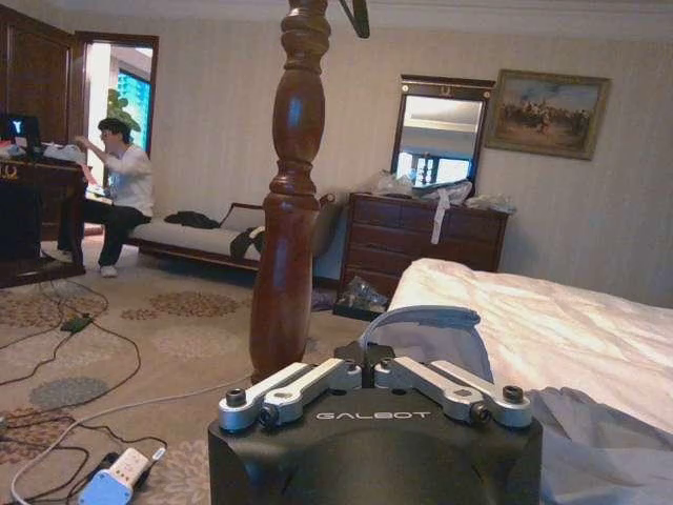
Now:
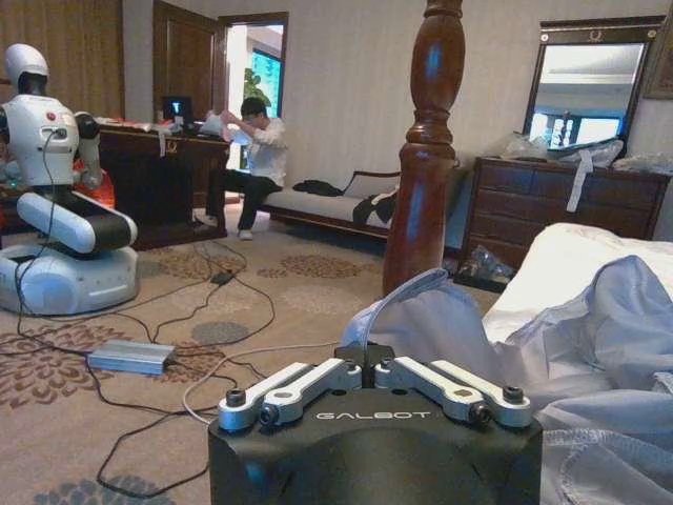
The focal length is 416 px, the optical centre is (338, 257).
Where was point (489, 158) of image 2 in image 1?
[362, 194]
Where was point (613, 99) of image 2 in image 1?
[464, 143]
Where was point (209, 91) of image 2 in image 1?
[64, 110]
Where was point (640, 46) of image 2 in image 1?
[479, 104]
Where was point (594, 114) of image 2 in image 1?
[449, 155]
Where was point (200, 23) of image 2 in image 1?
[52, 35]
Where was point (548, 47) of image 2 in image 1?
[408, 97]
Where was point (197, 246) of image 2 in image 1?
[44, 287]
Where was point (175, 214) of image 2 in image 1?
[15, 248]
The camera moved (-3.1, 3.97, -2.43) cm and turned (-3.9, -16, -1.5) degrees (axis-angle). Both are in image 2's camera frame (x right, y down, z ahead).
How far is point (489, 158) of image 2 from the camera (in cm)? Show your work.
Match in image 1: (362, 194)
Lens distortion: small
Corrected for the turn = (362, 194) rotated by (3.9, 16, 1.5) degrees = (487, 162)
Parallax in y = 162 − 158 = 4 px, too small to triangulate
Estimated depth ≈ 297.5 cm
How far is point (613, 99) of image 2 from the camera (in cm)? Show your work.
Match in image 1: (464, 143)
Lens distortion: small
Corrected for the turn = (464, 143) rotated by (3.9, 16, 1.5) degrees = (616, 99)
Parallax in x = 616 − 613 = 3 px, too small to triangulate
Estimated depth ≈ 292.9 cm
